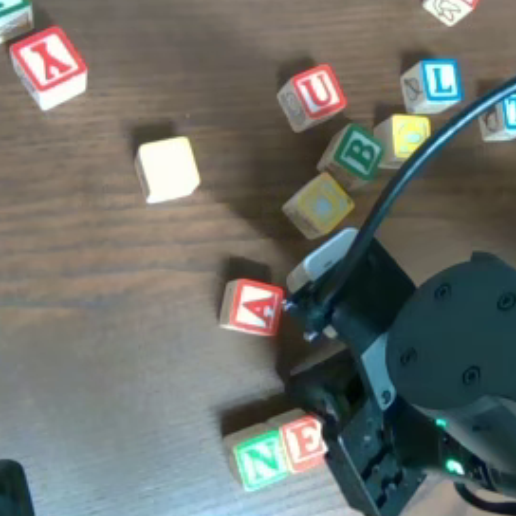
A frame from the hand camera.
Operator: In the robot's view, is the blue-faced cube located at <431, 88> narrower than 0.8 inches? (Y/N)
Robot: N
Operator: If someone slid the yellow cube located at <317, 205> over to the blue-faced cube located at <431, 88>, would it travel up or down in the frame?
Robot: up
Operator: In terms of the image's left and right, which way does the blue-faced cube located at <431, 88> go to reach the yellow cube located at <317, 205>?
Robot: left
